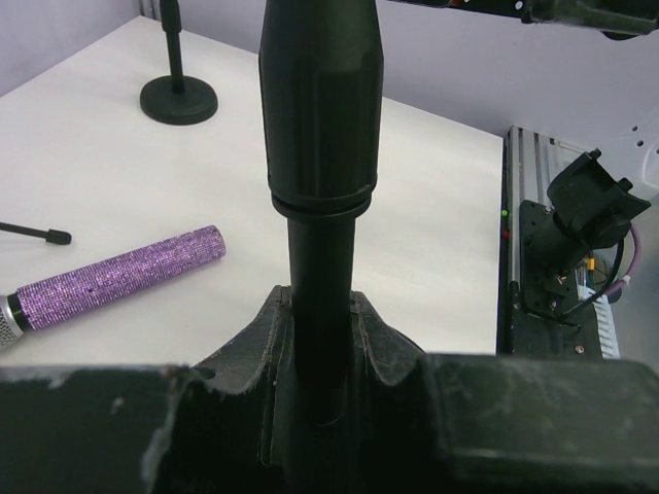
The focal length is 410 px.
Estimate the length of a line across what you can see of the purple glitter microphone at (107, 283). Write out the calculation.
Actual span ≈ 3.7 cm
Edges: (99, 263), (114, 300)
Apparent span = √((114 - 99)² + (300 - 263)²) = 40 px
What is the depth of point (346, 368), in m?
0.123
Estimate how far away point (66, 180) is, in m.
0.472
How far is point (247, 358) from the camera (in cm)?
8.2
